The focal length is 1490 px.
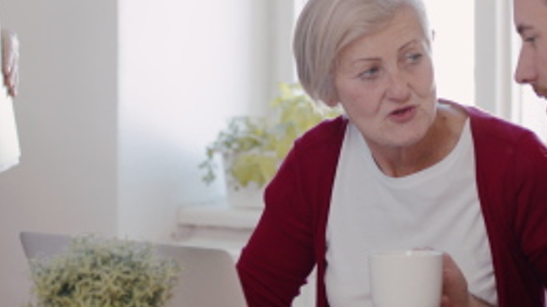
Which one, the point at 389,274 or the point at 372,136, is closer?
the point at 389,274

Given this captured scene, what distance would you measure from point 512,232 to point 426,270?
1.83 ft

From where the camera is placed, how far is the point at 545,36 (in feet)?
5.88

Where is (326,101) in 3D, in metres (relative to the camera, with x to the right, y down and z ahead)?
(0.08, -0.08, 2.30)

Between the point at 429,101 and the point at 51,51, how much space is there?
1416 mm

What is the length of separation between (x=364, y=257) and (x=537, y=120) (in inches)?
54.0

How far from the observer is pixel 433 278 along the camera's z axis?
66.4 inches

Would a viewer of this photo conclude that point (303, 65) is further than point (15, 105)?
No

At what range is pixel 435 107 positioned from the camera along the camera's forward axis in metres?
2.24

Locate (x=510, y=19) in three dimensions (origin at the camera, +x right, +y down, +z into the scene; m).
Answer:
(0.56, -0.32, 3.53)

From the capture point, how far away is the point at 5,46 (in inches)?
99.0

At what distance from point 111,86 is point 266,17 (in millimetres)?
642

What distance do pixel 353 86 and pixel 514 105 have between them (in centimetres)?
141

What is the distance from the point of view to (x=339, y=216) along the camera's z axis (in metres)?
2.31

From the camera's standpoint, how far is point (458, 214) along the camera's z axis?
2.23m

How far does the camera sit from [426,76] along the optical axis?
222 centimetres

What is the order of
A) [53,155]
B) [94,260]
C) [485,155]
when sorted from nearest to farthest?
[94,260] < [485,155] < [53,155]

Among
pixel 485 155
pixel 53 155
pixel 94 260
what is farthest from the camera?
pixel 53 155

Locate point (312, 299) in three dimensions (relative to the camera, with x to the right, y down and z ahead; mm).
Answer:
(89, 335, 3452)

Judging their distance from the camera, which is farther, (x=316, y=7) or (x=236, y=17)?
(x=236, y=17)

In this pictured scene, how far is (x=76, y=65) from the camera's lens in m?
3.39

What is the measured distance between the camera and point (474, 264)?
2213mm

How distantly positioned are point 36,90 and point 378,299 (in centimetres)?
189
